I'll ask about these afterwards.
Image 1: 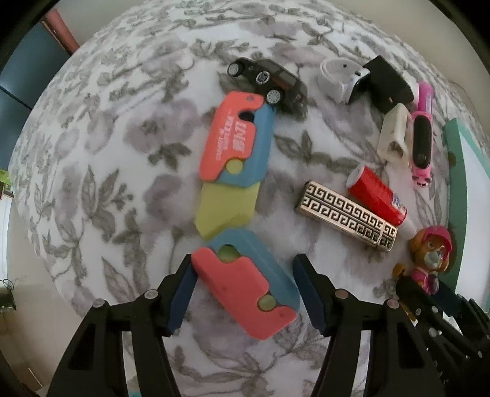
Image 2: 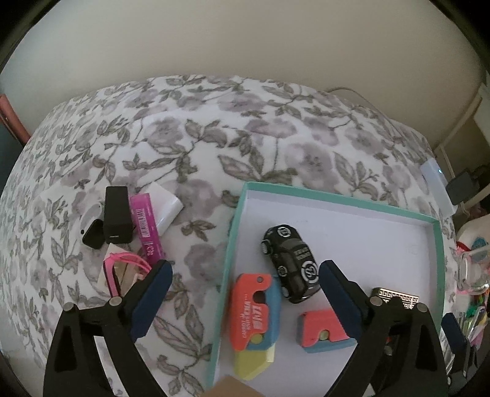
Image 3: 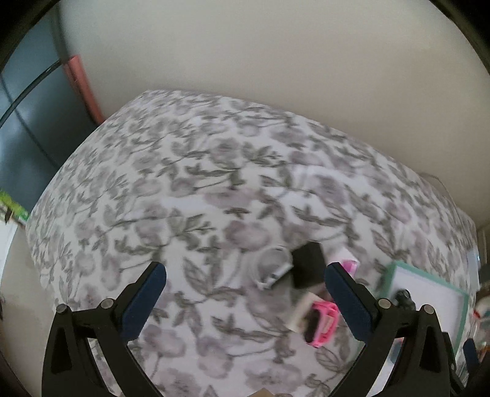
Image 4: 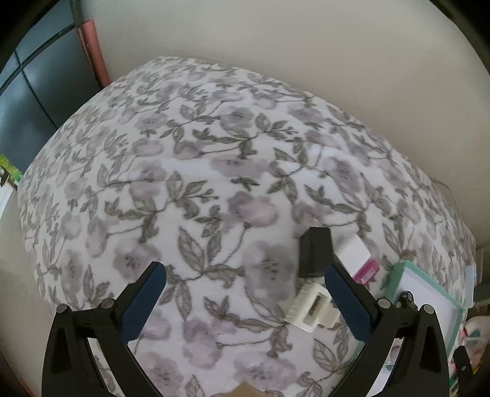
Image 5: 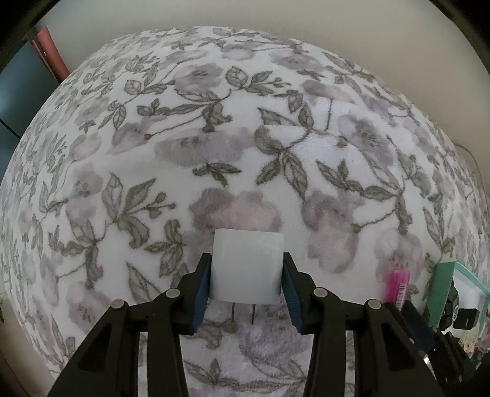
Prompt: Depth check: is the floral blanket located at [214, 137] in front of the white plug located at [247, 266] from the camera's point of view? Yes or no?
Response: no

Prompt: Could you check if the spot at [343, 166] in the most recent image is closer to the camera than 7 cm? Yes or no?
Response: no

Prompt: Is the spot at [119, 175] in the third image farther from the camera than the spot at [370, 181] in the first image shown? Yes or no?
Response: yes

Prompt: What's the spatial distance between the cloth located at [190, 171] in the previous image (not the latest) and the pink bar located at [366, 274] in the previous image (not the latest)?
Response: 27.9 cm

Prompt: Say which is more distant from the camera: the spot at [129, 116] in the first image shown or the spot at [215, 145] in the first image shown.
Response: the spot at [129, 116] in the first image shown

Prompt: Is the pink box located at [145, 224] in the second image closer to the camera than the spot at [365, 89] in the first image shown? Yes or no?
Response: yes

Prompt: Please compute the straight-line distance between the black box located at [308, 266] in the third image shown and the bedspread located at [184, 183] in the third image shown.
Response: 24.4 cm

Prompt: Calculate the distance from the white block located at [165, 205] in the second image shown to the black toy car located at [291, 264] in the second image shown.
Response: 13.0 cm

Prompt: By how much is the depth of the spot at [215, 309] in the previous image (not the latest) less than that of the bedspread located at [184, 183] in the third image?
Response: 13.2 cm

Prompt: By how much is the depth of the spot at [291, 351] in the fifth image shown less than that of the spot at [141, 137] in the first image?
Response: 9.3 cm

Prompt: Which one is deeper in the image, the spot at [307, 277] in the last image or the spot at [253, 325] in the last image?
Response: the spot at [253, 325] in the last image

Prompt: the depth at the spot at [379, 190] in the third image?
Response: 29.7 cm

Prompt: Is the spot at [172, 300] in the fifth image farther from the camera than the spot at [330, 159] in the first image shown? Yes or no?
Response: no

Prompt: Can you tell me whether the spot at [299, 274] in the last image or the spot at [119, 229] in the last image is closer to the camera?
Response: the spot at [299, 274] in the last image

